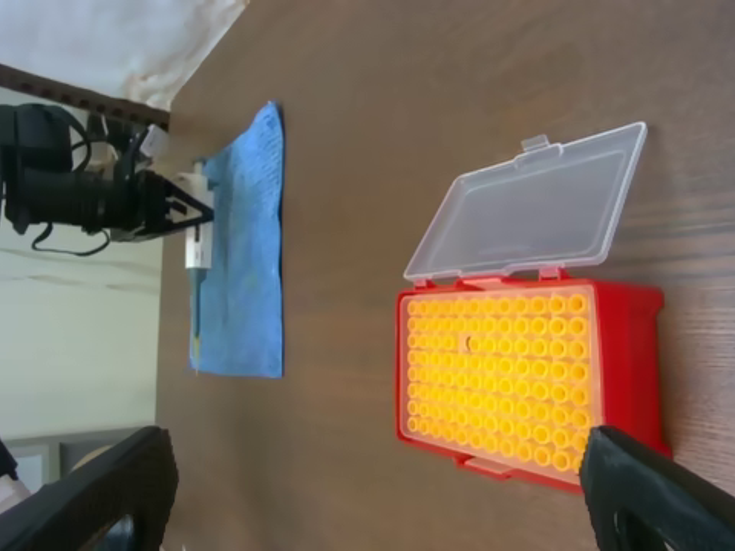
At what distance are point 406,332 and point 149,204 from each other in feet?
1.37

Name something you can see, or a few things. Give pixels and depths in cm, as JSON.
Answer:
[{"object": "pipette", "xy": [196, 230], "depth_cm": 70.4}, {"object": "box", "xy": [525, 375], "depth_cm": 22.0}, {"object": "cloth", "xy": [241, 262], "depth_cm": 62.7}]

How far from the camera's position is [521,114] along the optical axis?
0.982 feet

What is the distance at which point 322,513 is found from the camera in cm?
44.4

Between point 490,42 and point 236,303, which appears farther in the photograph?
point 236,303

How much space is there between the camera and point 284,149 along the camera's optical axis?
0.56 metres

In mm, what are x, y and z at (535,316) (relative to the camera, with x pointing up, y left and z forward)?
(-18, -74, 219)

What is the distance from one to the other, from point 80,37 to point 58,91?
0.624 feet

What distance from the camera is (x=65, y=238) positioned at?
1.62m

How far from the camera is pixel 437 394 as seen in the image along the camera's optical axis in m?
0.27

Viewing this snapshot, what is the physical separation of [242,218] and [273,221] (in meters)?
0.09

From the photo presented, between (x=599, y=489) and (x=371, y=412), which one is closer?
(x=599, y=489)

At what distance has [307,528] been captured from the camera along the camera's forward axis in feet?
1.52

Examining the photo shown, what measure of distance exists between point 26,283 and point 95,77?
3.049ft

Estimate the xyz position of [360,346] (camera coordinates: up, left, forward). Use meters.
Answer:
(-0.059, 0.005, 0.416)

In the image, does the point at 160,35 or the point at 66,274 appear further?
the point at 66,274

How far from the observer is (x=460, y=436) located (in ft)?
0.81

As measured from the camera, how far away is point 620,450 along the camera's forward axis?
0.08 meters
